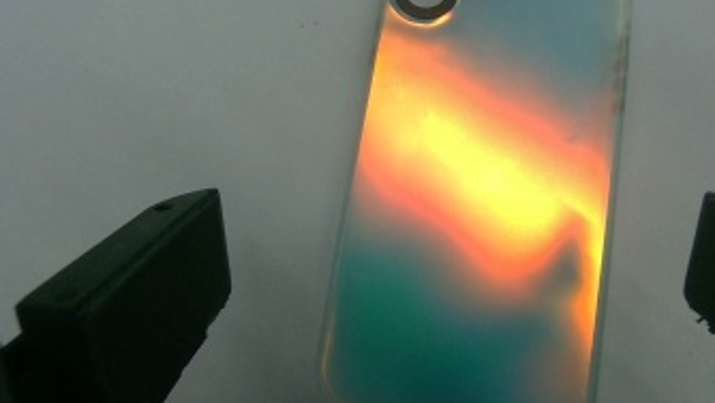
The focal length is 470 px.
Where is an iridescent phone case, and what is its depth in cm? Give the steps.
Location: (484, 191)
Edges: (357, 165), (612, 193)
Apparent size = sqrt((612 - 357)**2 + (193 - 165)**2) = 257 px
Real size ~ 7.5 cm
Depth = focal length * real size / apparent size = 470 * 7.5 / 257 = 13.7 cm
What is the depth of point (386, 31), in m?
0.144
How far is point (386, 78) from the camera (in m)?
0.141
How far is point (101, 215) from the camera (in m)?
0.137
